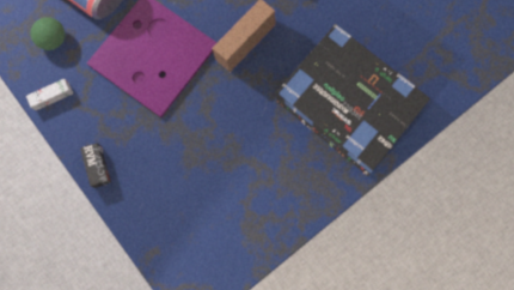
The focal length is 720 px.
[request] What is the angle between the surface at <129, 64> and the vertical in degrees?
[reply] About 90 degrees.
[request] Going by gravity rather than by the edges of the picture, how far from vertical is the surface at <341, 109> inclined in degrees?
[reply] About 90 degrees.
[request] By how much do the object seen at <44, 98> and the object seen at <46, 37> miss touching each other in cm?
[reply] About 4 cm.
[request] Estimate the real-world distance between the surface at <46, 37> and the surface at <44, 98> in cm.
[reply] About 8 cm.
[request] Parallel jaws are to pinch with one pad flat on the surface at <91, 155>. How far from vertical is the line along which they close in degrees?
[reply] About 0 degrees.
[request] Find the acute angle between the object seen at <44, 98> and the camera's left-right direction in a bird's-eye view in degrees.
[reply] About 25 degrees.
